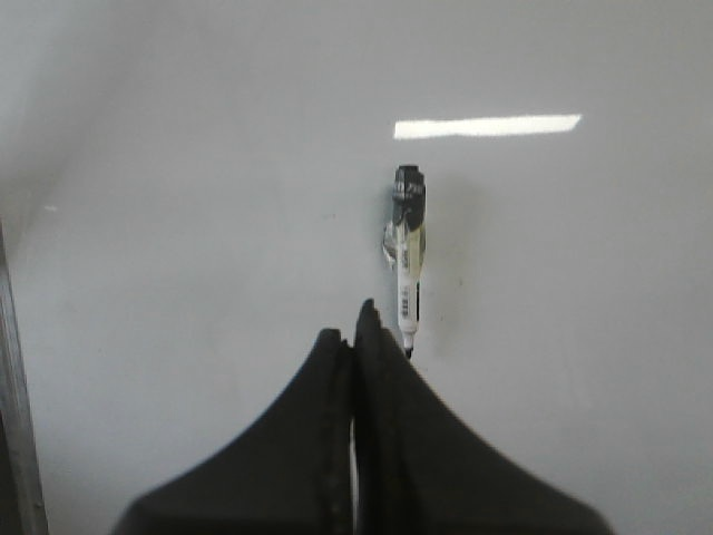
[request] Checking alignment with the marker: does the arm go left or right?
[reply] right
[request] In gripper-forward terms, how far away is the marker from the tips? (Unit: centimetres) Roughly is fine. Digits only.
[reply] 24
